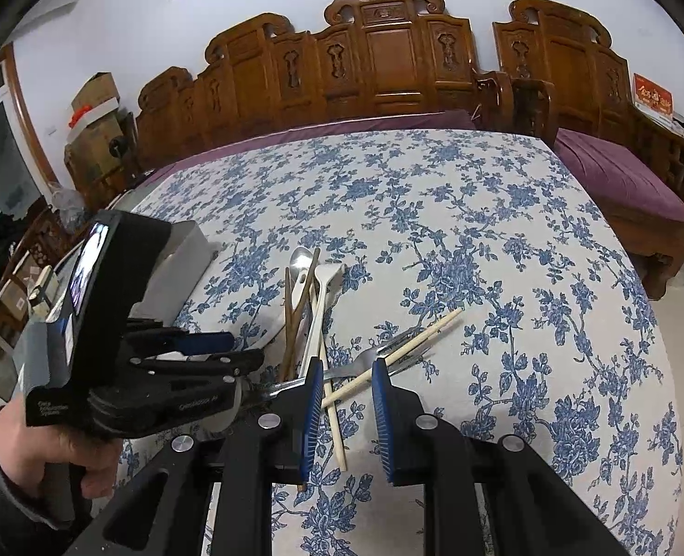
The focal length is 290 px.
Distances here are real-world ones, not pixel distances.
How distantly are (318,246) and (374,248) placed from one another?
0.065 m

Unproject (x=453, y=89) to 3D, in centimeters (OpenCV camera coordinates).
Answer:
(45.6, -79.7, 93.2)

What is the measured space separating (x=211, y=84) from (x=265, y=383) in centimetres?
167.5

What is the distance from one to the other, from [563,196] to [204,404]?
1.558ft

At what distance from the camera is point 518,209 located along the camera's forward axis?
30.5 centimetres

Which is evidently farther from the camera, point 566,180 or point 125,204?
point 125,204

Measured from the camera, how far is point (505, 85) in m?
0.480

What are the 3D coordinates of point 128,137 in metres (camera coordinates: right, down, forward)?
(-1.503, -1.025, 1.407)

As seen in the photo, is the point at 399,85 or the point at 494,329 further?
the point at 399,85

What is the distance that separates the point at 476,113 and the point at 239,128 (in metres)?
1.151

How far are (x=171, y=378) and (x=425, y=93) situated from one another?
1273 millimetres

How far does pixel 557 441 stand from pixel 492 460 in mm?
140

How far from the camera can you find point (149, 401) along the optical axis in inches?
3.89

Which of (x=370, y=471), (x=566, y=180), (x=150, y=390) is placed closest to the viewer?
(x=150, y=390)

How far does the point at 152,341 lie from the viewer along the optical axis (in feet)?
0.569

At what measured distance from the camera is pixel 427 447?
2.60 inches

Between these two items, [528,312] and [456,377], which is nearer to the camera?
[456,377]

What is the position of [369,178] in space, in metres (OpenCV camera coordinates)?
(0.041, -0.155, 0.421)

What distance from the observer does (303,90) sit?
1124mm

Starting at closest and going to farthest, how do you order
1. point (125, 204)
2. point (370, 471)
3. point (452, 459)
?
1. point (452, 459)
2. point (370, 471)
3. point (125, 204)

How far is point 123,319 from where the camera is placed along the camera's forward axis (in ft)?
0.322

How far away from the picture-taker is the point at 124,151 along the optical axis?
1355 millimetres

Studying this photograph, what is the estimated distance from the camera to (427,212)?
330 millimetres
